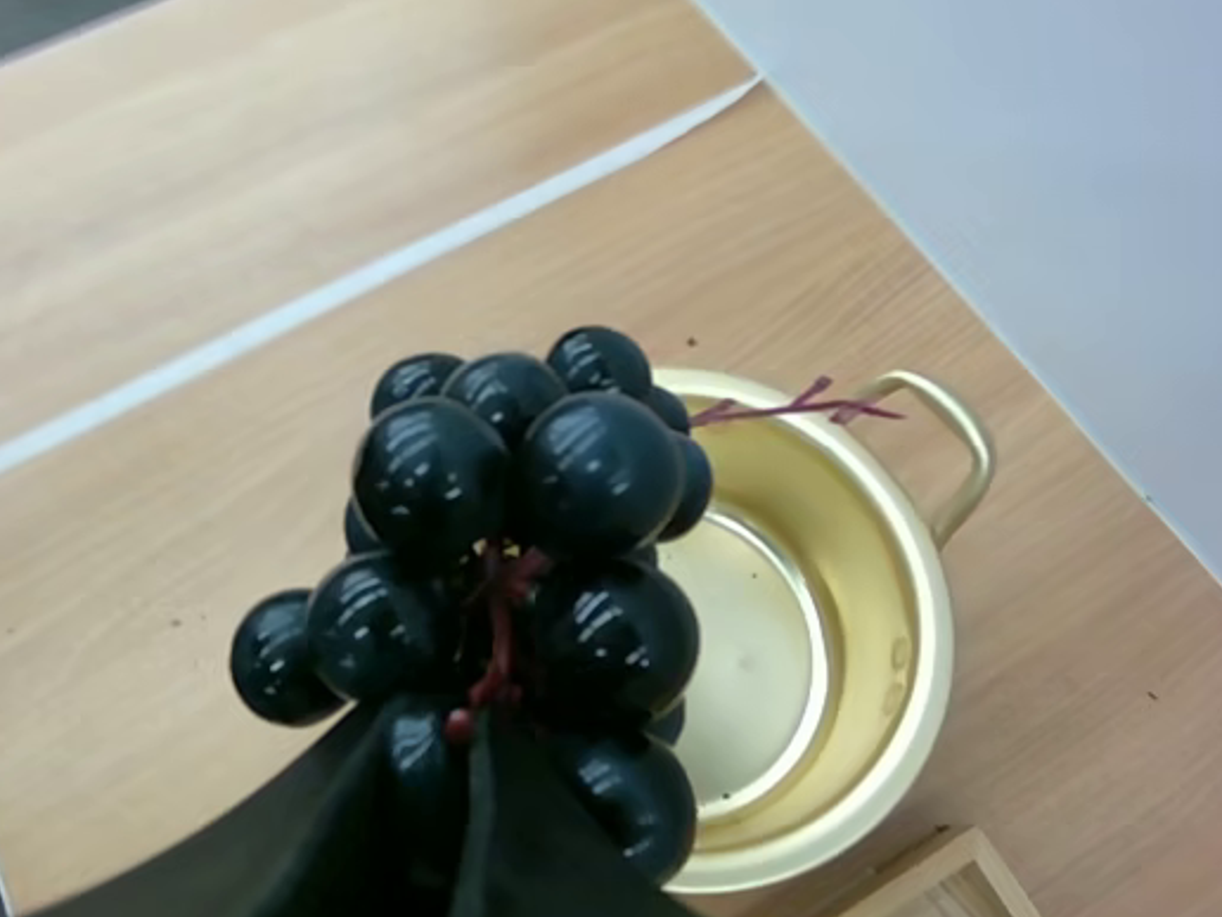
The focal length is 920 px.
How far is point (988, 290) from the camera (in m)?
0.398
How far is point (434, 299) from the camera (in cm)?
41.8
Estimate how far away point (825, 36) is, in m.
0.411
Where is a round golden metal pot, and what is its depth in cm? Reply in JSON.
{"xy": [775, 695], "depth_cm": 29.9}
